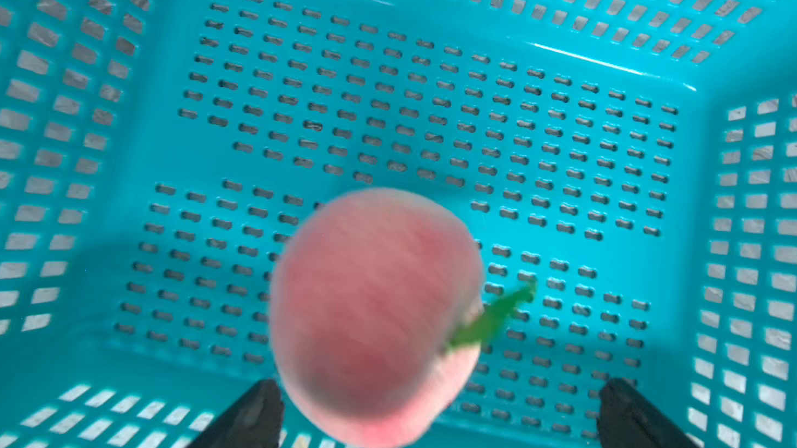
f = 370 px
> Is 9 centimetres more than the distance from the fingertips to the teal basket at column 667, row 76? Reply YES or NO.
NO
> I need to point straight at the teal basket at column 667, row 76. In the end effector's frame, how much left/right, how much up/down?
right by 11.9 centimetres, up by 5.3 centimetres
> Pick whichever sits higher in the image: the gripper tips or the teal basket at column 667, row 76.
the teal basket at column 667, row 76
